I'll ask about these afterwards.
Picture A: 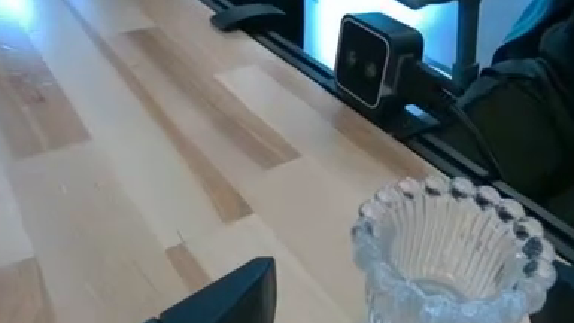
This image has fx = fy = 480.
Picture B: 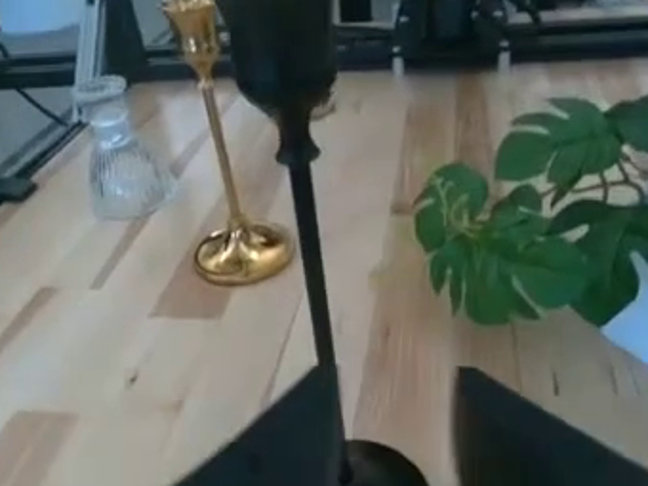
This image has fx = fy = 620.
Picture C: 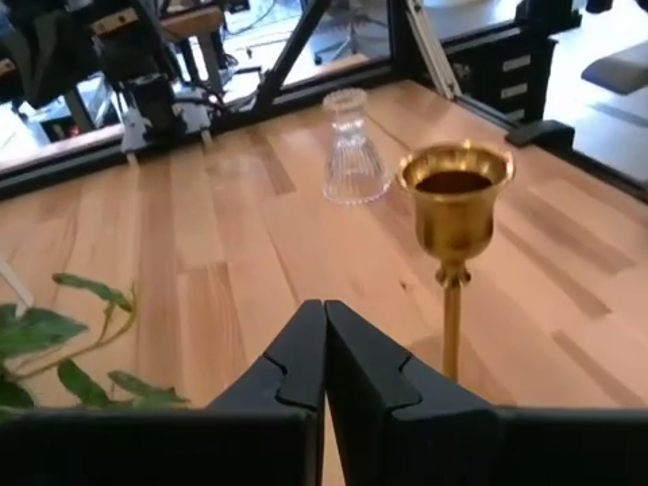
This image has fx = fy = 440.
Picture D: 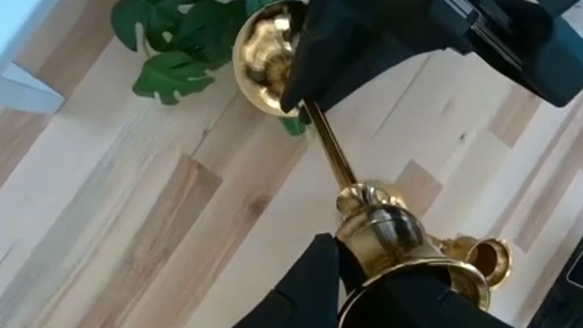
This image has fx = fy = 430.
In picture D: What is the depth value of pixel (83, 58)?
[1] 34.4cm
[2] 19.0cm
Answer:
1
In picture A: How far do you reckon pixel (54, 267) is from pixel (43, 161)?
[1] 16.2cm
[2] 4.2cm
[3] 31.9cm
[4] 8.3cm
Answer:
4
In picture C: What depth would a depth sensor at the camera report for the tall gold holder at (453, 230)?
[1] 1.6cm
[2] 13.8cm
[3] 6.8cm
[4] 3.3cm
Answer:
2
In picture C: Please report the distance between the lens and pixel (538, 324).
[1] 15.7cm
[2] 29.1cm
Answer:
2
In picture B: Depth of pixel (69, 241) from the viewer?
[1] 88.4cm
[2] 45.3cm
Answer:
2
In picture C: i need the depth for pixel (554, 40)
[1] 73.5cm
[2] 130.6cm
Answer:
1
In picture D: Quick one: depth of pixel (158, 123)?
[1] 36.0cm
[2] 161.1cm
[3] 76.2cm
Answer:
1
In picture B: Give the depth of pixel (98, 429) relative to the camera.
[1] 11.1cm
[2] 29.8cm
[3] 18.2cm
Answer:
2
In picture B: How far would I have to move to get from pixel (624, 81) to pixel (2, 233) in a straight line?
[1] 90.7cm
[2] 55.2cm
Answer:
2
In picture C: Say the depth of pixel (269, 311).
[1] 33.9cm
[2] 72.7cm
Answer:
1
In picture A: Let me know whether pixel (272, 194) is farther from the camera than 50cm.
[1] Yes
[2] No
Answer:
2
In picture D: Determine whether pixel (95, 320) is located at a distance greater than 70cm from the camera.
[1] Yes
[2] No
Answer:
2
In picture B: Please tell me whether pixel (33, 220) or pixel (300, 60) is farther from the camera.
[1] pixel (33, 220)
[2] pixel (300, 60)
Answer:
1
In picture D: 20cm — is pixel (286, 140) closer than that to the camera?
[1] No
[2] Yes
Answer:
1
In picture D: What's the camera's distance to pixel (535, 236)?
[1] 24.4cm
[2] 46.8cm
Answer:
2
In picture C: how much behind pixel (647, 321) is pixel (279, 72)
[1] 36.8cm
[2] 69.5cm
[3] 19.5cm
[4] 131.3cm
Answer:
1
